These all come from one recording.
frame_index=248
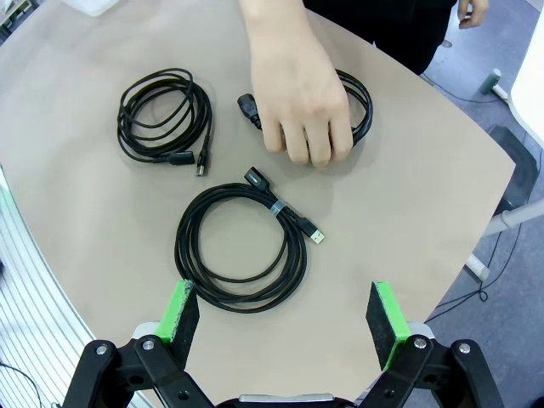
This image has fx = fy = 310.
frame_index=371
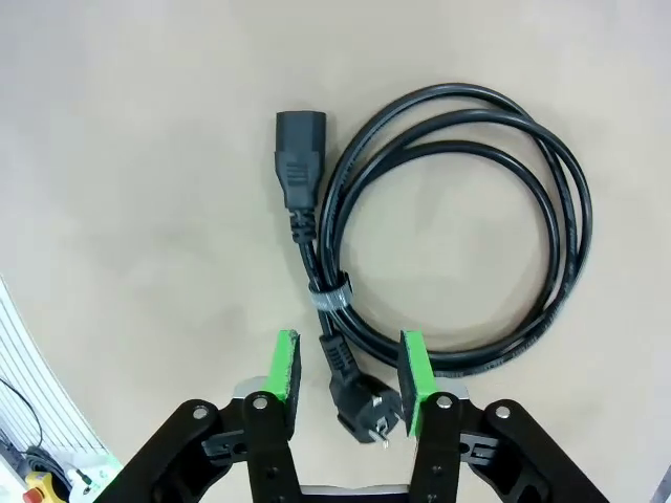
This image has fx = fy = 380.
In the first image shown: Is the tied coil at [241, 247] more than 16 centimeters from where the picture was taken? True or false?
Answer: True
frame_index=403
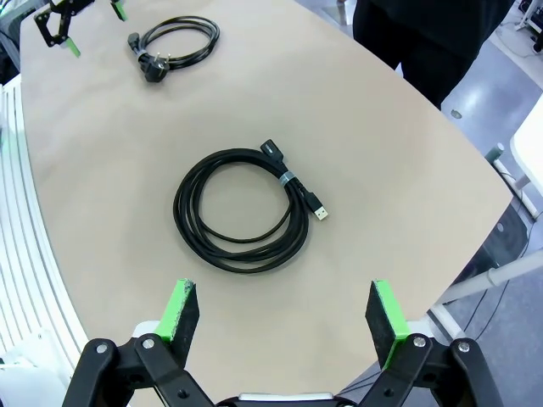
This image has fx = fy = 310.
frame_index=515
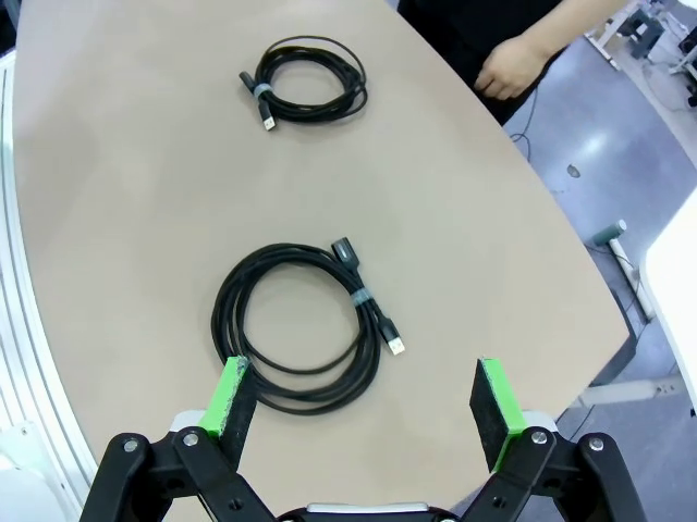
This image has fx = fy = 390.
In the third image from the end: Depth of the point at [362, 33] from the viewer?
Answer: 15.4 centimeters, roughly.
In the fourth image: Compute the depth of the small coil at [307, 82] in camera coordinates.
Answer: The camera is 45.4 centimeters from the small coil at [307, 82].
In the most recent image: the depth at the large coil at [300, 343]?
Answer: 35.5 centimeters.
